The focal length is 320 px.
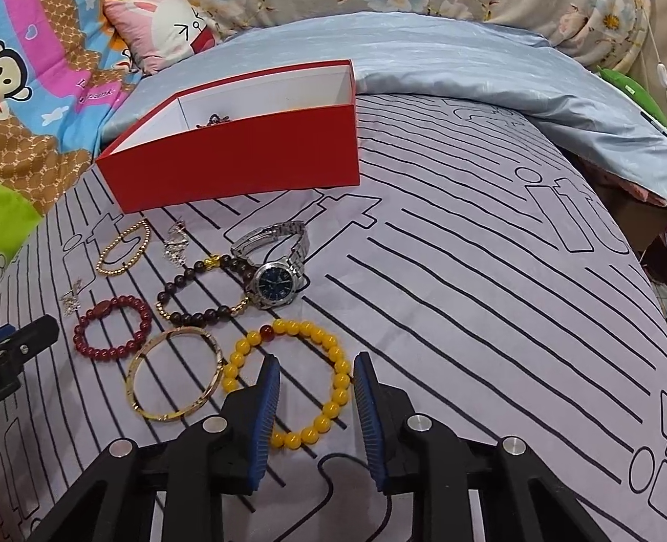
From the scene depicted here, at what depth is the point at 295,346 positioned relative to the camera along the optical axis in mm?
156

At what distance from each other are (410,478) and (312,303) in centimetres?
11.8

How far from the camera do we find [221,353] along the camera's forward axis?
0.15 meters

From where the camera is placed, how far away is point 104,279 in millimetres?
204

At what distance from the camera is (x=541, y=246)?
0.18 metres

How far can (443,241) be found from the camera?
18.9 centimetres

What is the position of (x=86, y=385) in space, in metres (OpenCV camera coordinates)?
(-0.154, 0.070, 0.144)

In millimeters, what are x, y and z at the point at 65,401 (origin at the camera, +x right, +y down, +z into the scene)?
(-172, 82, 136)

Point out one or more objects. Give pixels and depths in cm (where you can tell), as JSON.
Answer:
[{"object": "dark brown bead bracelet", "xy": [193, 320]}, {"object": "steel watch", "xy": [278, 280], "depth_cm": 16.9}, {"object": "yellow bead bracelet", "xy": [311, 329]}, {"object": "dark red bead bracelet", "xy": [110, 353]}, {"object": "gold bangle", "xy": [173, 416]}]

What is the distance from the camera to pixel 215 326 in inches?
6.61

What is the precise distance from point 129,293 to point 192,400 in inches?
4.08

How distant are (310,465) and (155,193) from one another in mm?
247

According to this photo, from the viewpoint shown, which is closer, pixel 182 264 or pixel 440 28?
pixel 182 264

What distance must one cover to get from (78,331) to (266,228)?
0.515 feet

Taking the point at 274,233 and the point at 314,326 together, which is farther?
the point at 274,233

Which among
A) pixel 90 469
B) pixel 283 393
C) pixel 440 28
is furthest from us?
pixel 440 28

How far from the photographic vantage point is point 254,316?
0.17 meters

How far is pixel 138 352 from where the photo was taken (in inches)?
6.15
